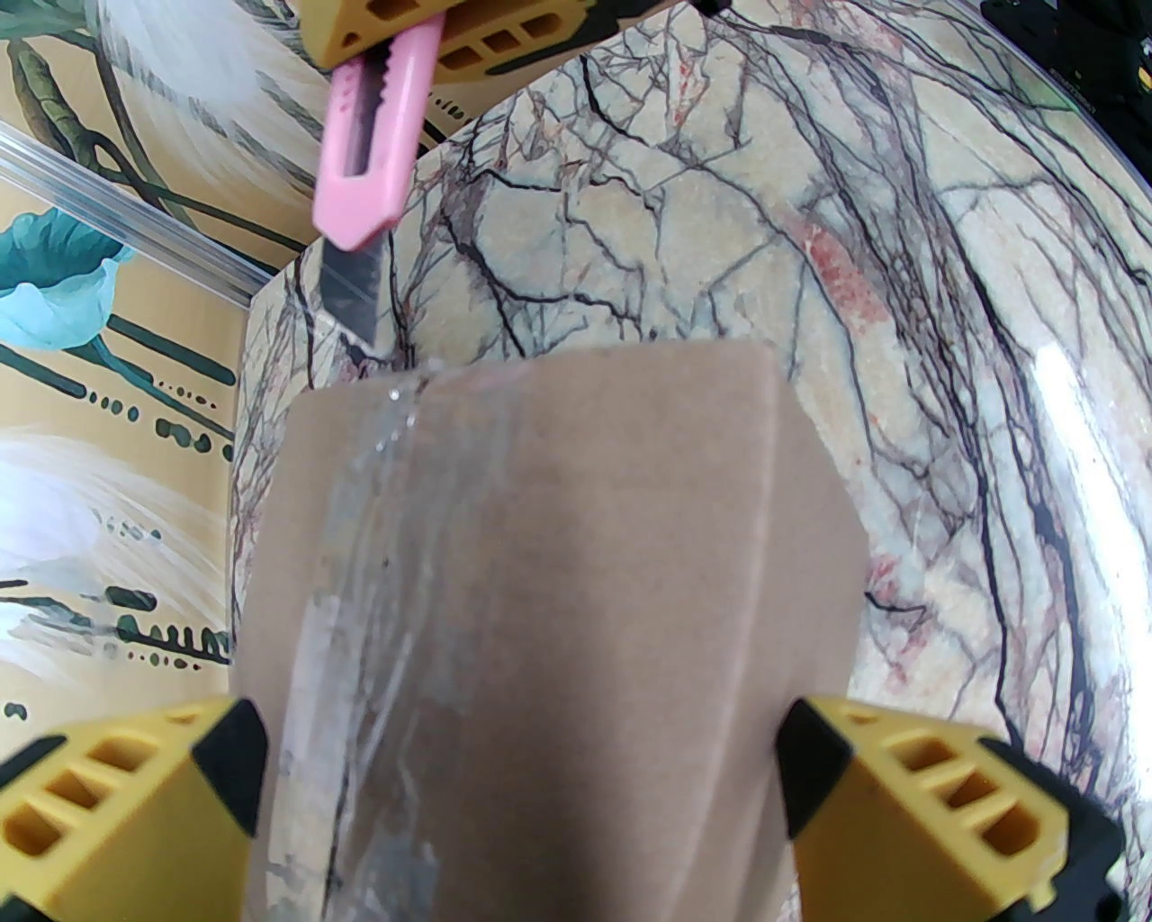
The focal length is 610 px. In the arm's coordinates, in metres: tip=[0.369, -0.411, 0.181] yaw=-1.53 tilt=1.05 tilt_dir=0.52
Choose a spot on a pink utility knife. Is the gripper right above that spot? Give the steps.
Pink utility knife: at (378, 101)
Going straight down, the gripper lands at: (754, 682)
Gap right in the picture ≈ -0.009 m
Gap up in the picture ≈ 0.130 m
Picture right, in the arm's axes = (cos(yaw), sin(yaw)) = (cos(-1.53), sin(-1.53)) = (0.041, -0.999)
Picture up, in the arm's axes = (-sin(yaw), cos(yaw)) = (0.999, 0.041)
Move = gap right × picture right + gap up × picture up = -0.009 × (0.041, -0.999) + 0.130 × (0.999, 0.041) = (0.130, 0.014) m
Goal = tip + move = (0.369, -0.411) + (0.130, 0.014) = (0.499, -0.397) m
Distance to move = √(0.130² + 0.014²) = 0.131 m
Lined up (within 0.02 m)? 0.131 ≥ 0.02, so no
